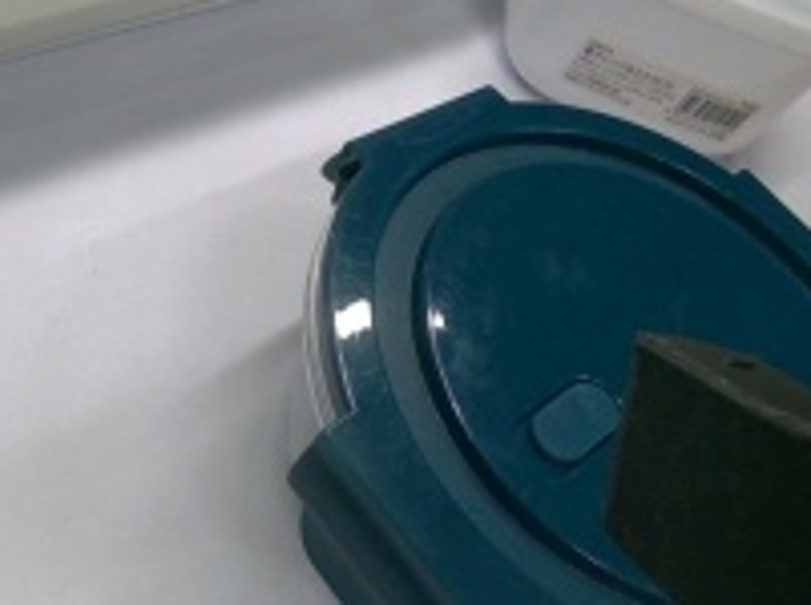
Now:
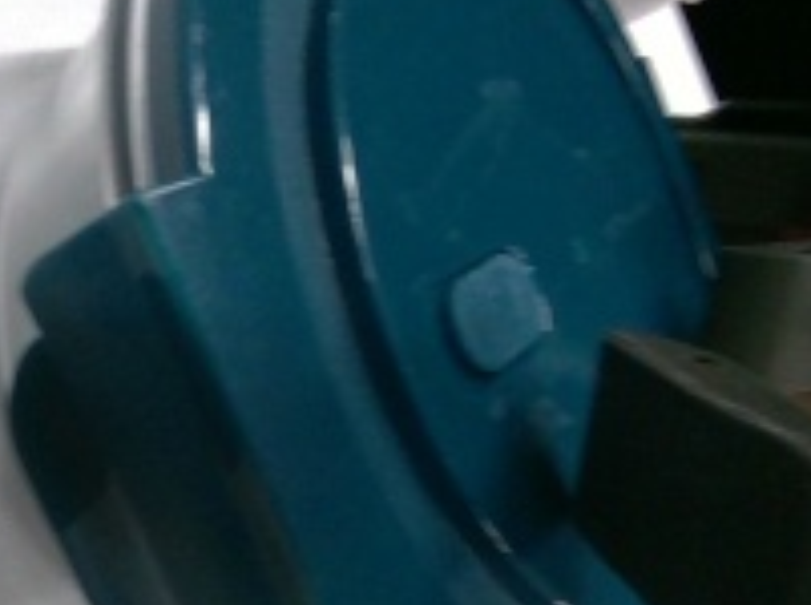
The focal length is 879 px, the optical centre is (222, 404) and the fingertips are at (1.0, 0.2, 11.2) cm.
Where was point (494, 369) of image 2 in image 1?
[574, 459]
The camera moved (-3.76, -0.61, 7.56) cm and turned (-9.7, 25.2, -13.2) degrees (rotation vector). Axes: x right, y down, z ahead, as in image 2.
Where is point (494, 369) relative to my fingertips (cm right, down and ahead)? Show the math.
In image 1: (574, 459)
Lens distortion: small
Corrected for the turn = (574, 459) rotated by (9.7, -25.2, 13.2) degrees = (169, 341)
Disparity in x = 169 - 494 = -325 px
Pixels from centre = 169 - 222 = -53 px
Depth = (focal length * move right - pixels from centre * move ahead) / disparity = (879 * (-3.76) - (-53) * 7.56) / (-325) = (-3305.04 - (-400.68)) / (-325) = -2904.36 / (-325) = 8.9 cm
Right of the camera = (x - centre x) * depth / focal length = (494 - 222) * 8.9 / 879 = 2.8 cm
Down from the camera = (y - centre y) * depth / focal length = (369 - 404) * 8.9 / 879 = -0.4 cm
From the fingertips = (right, down, depth) - fingertips = (2.8, -0.4, 8.9) - (1.0, 0.2, 11.2) = (1.8, -0.6, -2.3) cm
If I closed now, would that point be between the fingertips? maybe
